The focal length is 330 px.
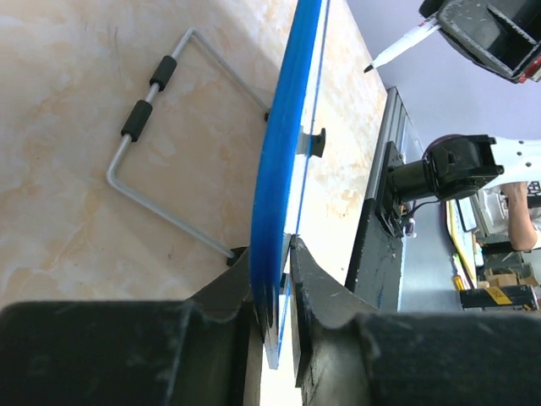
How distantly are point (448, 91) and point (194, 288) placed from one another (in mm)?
737

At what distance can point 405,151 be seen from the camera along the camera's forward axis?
70.0 centimetres

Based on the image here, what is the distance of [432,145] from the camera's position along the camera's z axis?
1.677 feet

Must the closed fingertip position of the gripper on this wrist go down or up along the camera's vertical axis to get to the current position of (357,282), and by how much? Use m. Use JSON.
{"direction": "down", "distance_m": 0.075}

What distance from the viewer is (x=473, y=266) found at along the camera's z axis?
0.96 m

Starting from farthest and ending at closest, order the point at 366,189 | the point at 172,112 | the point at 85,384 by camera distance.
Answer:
the point at 366,189, the point at 172,112, the point at 85,384

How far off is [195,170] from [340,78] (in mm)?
355

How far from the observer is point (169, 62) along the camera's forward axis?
225mm

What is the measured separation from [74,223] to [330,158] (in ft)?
1.03

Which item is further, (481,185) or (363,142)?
(363,142)

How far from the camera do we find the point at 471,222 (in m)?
1.06

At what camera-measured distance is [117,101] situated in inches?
7.74

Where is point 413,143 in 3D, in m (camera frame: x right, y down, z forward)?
(0.328, -0.142, 0.775)

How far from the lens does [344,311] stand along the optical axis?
7.2 cm

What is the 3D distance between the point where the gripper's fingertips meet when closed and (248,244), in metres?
0.12

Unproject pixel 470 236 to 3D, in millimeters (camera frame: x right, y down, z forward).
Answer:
(611, 103, 1022)

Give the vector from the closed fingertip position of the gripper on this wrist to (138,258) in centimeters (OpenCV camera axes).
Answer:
(-7.9, 1.2, 3.8)

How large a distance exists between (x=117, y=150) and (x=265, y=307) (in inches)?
5.88

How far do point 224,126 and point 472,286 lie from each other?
898 mm

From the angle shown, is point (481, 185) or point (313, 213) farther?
point (481, 185)

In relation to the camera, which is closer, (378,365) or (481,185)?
(378,365)

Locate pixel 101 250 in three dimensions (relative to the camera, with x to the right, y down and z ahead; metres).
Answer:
(-0.091, 0.025, 0.172)

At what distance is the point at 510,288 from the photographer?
0.72 m

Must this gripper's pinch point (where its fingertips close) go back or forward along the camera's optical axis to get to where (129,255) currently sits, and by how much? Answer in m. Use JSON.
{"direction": "forward", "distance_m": 0.035}

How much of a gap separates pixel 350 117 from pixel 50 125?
420 mm

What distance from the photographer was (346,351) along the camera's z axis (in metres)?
0.04

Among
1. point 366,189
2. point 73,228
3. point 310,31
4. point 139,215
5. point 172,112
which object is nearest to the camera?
point 310,31
